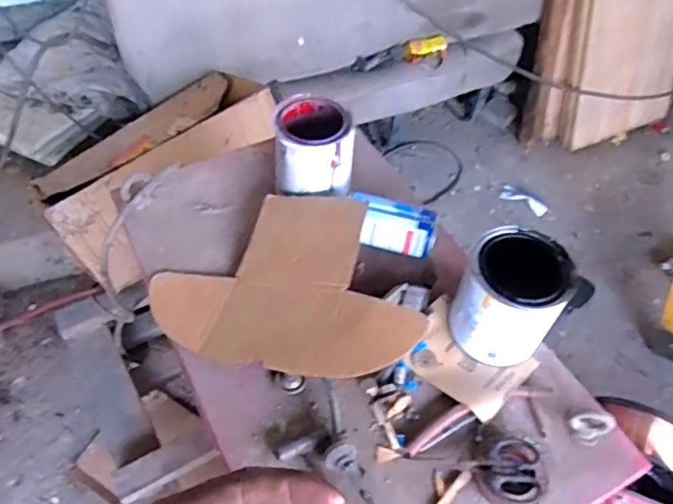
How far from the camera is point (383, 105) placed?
75.86 inches

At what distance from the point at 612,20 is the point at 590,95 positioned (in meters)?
0.272

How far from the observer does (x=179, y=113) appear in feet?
5.139

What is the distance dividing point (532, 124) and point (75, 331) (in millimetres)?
1772

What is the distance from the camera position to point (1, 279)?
5.715ft

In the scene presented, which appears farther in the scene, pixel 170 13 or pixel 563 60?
pixel 563 60

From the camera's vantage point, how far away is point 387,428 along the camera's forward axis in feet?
2.063

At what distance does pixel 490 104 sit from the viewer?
92.79 inches

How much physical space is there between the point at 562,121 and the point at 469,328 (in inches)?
71.78

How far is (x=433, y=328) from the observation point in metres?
0.712

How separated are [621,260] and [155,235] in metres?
1.668

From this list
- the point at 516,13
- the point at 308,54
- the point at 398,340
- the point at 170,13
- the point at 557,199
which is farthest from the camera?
the point at 557,199

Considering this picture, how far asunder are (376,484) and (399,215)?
325mm

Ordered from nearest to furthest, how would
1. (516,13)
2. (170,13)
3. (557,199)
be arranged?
(170,13) < (516,13) < (557,199)

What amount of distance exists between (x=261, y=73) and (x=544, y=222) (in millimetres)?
1113

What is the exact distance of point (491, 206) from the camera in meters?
2.098

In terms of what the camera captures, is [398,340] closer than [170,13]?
Yes

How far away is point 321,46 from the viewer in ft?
5.721

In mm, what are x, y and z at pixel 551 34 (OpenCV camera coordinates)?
(743, -754, 1995)

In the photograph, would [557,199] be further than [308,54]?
Yes

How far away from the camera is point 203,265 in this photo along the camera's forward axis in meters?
0.766

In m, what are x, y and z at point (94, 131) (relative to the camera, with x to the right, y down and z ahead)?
(-0.852, -0.424, 1.976)

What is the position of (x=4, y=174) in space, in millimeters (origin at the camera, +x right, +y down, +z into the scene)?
(-1123, -263, 1888)
